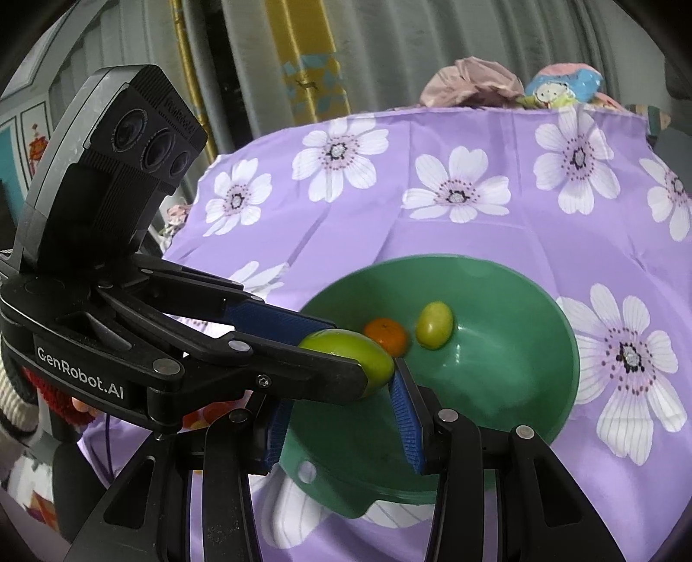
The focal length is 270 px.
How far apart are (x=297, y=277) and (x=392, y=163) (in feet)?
1.184

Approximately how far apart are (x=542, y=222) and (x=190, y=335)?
55.1 centimetres

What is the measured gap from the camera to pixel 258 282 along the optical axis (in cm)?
40.5

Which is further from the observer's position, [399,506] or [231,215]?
[231,215]

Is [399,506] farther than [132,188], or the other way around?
[399,506]

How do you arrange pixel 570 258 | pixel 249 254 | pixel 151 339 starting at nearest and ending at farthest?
pixel 151 339 → pixel 570 258 → pixel 249 254

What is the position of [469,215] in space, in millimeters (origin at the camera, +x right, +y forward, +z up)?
(235, 444, 153)

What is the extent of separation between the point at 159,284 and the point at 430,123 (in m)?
0.612

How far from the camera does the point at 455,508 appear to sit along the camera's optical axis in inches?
1.56

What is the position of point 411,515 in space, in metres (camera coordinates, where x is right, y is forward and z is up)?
(0.044, 0.129, -0.145)

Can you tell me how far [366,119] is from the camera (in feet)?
1.813

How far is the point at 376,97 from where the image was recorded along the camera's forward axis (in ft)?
2.699

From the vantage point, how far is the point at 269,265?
17.77 inches

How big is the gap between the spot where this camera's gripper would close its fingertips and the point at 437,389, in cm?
11.7

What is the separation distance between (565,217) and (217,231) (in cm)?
85.3

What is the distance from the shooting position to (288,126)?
0.964m

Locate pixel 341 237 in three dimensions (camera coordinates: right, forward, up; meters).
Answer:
(-0.007, 0.471, 0.106)

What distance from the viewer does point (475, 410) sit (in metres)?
0.180

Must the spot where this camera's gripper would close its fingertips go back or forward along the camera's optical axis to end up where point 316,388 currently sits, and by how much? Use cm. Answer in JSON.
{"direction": "back", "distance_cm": 3.9}

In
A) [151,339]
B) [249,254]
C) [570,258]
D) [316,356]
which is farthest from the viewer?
[249,254]

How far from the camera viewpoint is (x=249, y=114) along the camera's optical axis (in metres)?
0.876

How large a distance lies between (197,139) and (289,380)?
5.04 inches

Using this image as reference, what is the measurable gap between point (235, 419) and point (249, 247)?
1.706 ft

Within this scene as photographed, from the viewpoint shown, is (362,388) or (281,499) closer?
(362,388)

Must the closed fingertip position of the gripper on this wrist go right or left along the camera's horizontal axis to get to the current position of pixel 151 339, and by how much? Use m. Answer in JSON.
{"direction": "left", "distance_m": 0.059}

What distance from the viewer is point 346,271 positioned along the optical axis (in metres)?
0.366

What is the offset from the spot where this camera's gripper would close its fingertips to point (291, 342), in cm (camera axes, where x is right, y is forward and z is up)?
(-2.9, 0.5, 1.3)
